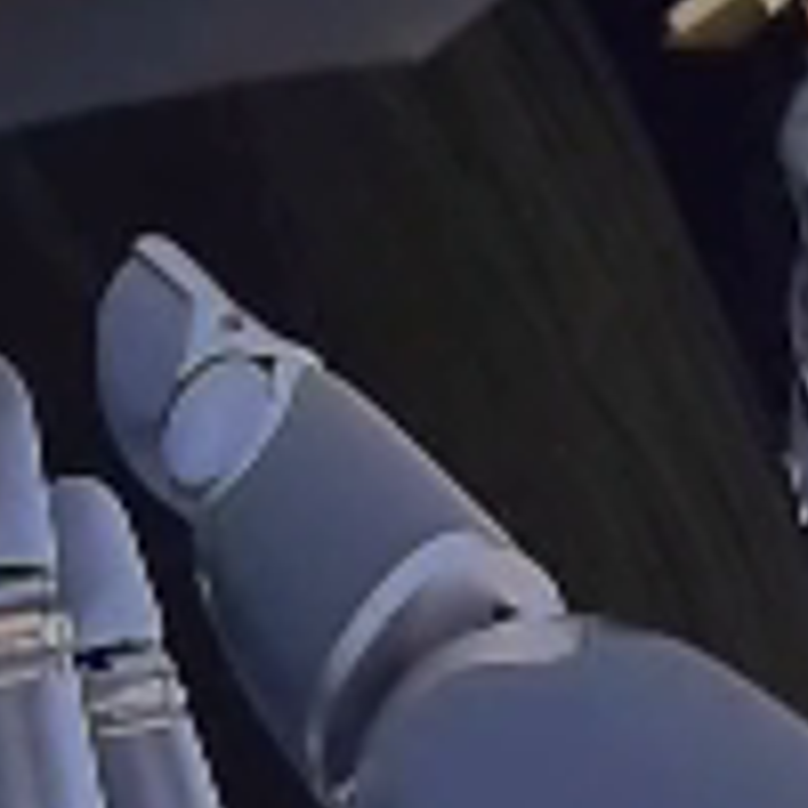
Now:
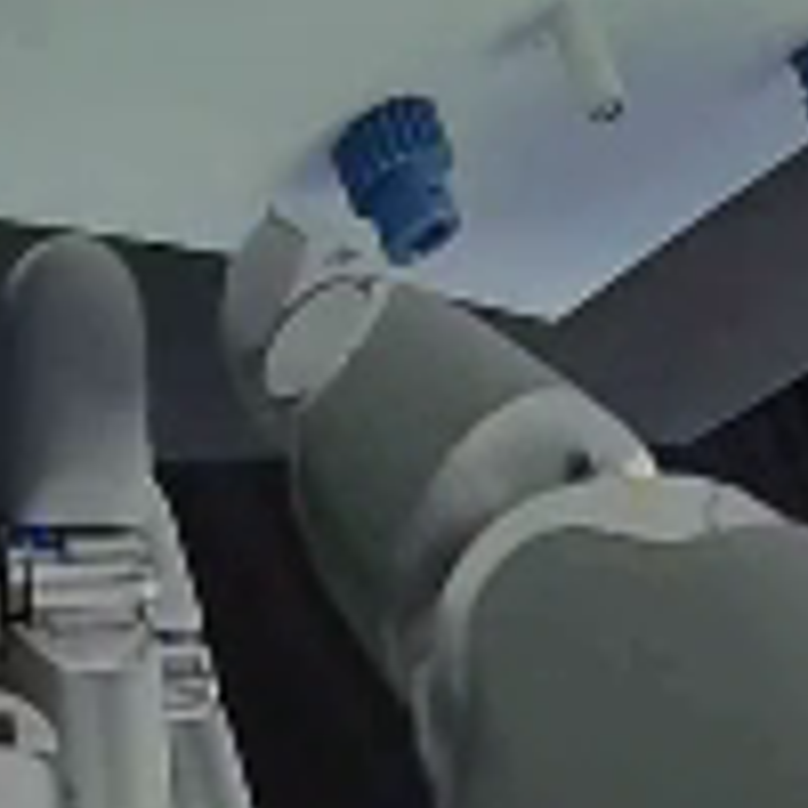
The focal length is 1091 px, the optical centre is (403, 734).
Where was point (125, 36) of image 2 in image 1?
out of view
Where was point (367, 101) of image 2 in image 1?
out of view
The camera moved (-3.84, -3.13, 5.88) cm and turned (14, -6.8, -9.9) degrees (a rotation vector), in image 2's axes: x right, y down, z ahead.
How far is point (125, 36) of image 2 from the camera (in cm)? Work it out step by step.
In image 1: out of view, so can't triangulate
Depth by eye ≈ 14.3 cm
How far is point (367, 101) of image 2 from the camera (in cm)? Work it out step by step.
In image 1: out of view, so can't triangulate
Depth by eye ≈ 18.8 cm
